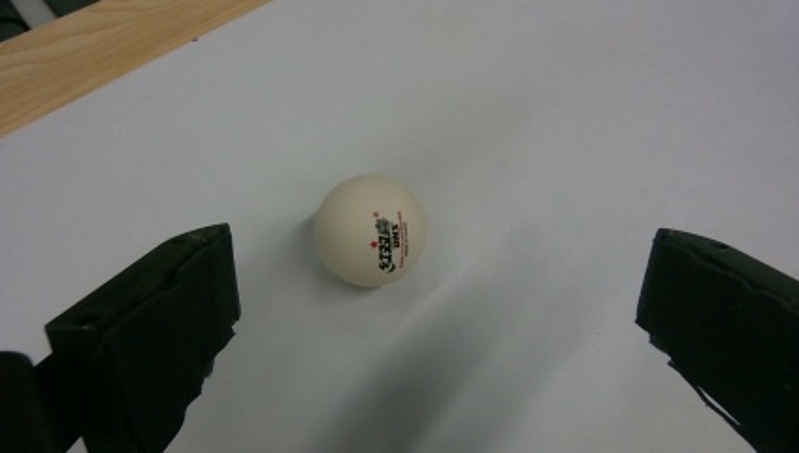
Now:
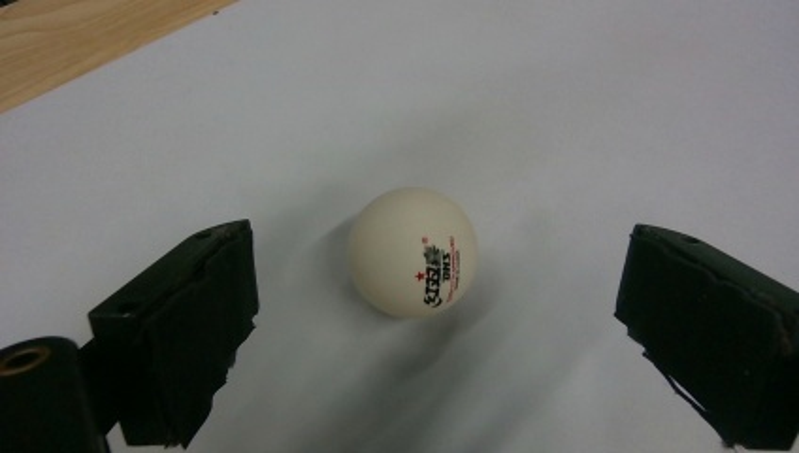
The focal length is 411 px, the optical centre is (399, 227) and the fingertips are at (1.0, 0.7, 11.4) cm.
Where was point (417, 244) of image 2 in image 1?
[370, 218]
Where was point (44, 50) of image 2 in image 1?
[38, 80]
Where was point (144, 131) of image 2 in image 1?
[134, 146]
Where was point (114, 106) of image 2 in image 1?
[105, 126]
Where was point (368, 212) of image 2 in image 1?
[329, 199]
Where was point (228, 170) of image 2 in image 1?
[214, 180]
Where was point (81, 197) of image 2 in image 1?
[77, 208]
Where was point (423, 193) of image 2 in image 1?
[375, 179]
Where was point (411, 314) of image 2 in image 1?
[372, 280]
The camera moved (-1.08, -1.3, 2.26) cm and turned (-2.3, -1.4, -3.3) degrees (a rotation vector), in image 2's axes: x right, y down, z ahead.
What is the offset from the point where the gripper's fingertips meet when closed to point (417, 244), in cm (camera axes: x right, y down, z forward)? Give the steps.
In image 1: (370, 218)
Lens distortion: small
With the camera's turn undone = (370, 218) rotated by (2.3, 1.4, 3.3) degrees = (381, 200)
Shift in y = 200 − 244 = -44 px
Pixels from centre = 200 − 227 = -27 px
Depth = (focal length × move down − pixels from centre × move ahead) / shift = (411 × (-1.3) − (-27) × 2.26) / (-44) = (-534.3 − (-61.02)) / (-44) = -473.28 / (-44) = 10.8 cm
Right of the camera = (x − centre x) × depth / focal length = (417 − 399) × 10.8 / 411 = 0.5 cm
Down from the camera = (y − centre y) × depth / focal length = (244 − 227) × 10.8 / 411 = 0.4 cm
From the fingertips = (right, down, depth) − fingertips = (0.5, 0.4, 10.8) − (1.0, 0.7, 11.4) = (-0.5, -0.3, -0.6) cm
Is that point where the fingertips would close? yes
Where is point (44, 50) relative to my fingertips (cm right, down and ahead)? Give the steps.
In image 1: (38, 80)
Lens distortion: small
With the camera's turn undone = (38, 80) rotated by (2.3, 1.4, 3.3) degrees = (59, 44)
Shift in x = 59 − 44 = 15 px
Pixels from centre = 59 − 399 = -340 px
Depth = (focal length × move right − pixels from centre × move ahead) / shift = (411 × (-1.08) − (-340) × 2.26) / 15 = (-443.88 − (-768.4)) / 15 = 324.52 / 15 = 21.6 cm
Right of the camera ≈ -18.9 cm
Down from the camera ≈ -9.4 cm
From the fingertips = (right, down, depth) − fingertips = (-18.9, -9.4, 21.6) − (1.0, 0.7, 11.4) = (-19.9, -10.1, 10.2) cm
Is that point where the fingertips would close? no
